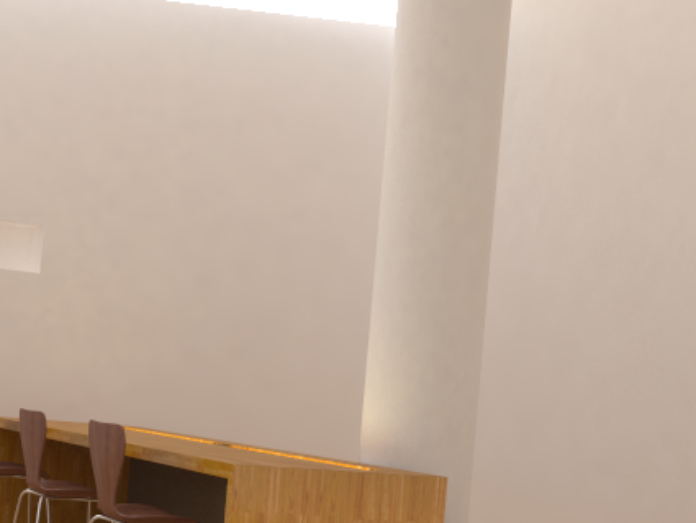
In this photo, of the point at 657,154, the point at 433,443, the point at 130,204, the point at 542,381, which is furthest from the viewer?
the point at 130,204

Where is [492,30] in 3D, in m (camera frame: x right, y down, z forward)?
(0.52, -0.84, 5.40)

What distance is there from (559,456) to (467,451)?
6.61 feet

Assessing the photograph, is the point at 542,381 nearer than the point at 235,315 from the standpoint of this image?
Yes

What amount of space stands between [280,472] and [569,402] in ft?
9.90

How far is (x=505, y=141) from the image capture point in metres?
8.03

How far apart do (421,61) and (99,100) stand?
3.15 meters

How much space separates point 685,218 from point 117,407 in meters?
3.29

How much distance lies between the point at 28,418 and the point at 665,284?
2.92 m

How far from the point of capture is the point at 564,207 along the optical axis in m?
7.45

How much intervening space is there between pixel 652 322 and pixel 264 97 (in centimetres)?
289

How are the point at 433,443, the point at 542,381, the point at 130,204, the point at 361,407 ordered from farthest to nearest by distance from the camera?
1. the point at 361,407
2. the point at 130,204
3. the point at 542,381
4. the point at 433,443

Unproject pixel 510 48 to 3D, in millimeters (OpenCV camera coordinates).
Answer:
(888, -1158, 8112)

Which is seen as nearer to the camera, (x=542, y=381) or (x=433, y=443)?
(x=433, y=443)

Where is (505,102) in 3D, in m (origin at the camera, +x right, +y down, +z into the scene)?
(0.86, -0.86, 8.08)

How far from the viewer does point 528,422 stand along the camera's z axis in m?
7.48

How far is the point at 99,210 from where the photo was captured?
803 cm

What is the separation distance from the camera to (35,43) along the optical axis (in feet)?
26.0

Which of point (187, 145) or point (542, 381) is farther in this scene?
point (187, 145)

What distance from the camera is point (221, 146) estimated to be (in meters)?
8.38

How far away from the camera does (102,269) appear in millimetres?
8019

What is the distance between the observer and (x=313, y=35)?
8.68m

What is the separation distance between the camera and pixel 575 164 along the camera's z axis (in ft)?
24.3
